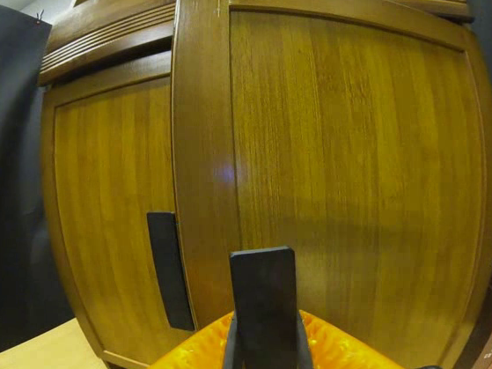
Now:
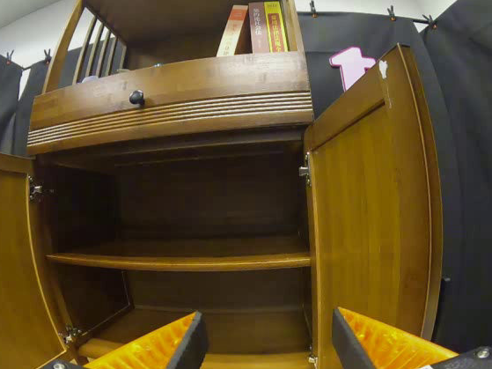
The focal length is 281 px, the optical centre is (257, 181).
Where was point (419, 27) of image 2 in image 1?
out of view
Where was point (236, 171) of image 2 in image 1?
hidden
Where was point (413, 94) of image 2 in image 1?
moved
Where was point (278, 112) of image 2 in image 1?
out of view
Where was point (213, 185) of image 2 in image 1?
hidden
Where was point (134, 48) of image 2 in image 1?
out of view
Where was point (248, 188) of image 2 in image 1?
hidden
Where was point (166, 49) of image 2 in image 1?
out of view
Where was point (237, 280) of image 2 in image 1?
hidden
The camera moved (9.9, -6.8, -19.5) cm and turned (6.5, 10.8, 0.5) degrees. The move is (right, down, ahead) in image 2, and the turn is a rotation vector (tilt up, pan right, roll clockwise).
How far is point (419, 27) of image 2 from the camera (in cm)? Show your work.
In image 1: out of view, so can't triangulate
Depth by eye ≈ 107.3 cm
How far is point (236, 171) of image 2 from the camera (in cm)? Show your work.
In image 1: hidden, so can't triangulate
Depth by eye ≈ 89.6 cm
